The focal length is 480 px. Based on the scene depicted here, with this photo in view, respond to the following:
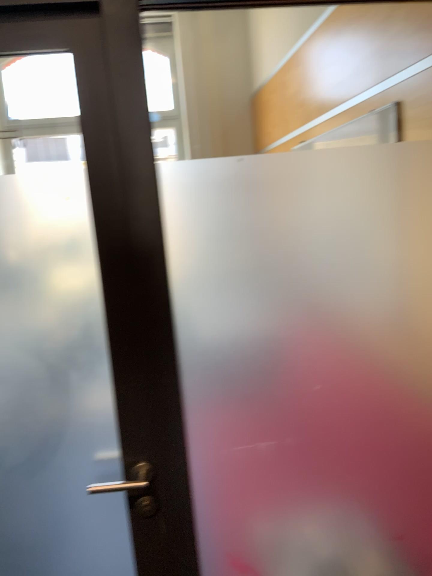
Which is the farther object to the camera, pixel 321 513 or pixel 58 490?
pixel 321 513

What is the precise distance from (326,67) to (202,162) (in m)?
2.00

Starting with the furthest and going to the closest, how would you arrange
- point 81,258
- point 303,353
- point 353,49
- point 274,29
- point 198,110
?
1. point 198,110
2. point 274,29
3. point 353,49
4. point 303,353
5. point 81,258

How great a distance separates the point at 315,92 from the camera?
9.64ft

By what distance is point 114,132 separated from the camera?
1036 millimetres

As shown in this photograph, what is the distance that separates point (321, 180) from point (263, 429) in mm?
620

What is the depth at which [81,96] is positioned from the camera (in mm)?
1032

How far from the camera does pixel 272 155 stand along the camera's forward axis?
1.15 metres

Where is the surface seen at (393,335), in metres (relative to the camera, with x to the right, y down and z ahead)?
(0.44, 0.13, 1.20)

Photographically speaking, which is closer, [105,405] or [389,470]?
[105,405]

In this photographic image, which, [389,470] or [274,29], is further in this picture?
[274,29]

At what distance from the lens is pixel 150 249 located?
1067mm

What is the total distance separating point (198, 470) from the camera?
118cm

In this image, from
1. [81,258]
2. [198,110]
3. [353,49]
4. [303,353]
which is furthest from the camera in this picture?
[198,110]

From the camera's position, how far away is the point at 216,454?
3.89ft

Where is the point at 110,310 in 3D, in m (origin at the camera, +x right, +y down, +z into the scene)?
(-0.24, 0.07, 1.11)

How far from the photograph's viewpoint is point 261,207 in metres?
1.12

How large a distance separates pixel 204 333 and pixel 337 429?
43 centimetres

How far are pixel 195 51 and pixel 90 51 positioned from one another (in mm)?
4052

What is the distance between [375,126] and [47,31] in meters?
1.65

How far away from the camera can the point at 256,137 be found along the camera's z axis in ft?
14.8

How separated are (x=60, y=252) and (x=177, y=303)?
290mm

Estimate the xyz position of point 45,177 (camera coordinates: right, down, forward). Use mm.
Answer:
(-375, -229, 1066)
